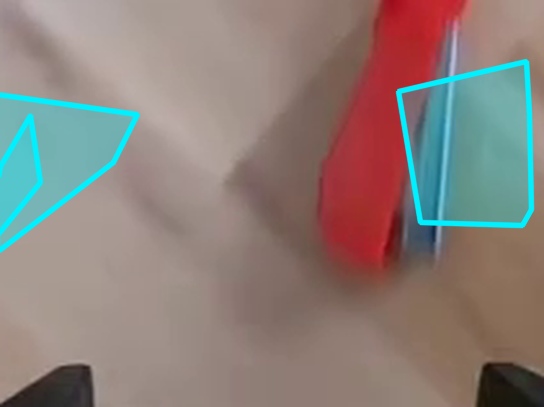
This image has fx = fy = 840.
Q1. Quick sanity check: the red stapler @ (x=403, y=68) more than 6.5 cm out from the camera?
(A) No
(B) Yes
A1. (B)

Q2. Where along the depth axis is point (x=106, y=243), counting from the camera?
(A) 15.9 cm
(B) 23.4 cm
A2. (A)

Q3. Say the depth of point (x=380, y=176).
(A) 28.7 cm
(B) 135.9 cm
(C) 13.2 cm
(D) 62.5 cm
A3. (C)

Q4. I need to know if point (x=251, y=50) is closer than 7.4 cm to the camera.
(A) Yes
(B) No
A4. (B)

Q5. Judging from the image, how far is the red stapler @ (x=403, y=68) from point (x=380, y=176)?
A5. 1.7 cm.

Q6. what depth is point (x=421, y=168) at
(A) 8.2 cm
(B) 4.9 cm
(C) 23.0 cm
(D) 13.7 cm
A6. (D)

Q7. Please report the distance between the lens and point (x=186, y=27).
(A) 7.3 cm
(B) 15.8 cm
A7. (B)

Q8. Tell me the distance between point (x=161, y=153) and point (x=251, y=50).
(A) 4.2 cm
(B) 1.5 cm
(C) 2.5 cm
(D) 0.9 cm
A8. (C)

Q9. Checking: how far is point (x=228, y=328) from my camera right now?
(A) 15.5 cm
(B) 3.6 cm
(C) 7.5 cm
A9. (A)

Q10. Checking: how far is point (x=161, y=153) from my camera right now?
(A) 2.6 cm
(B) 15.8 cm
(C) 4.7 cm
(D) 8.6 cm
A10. (B)

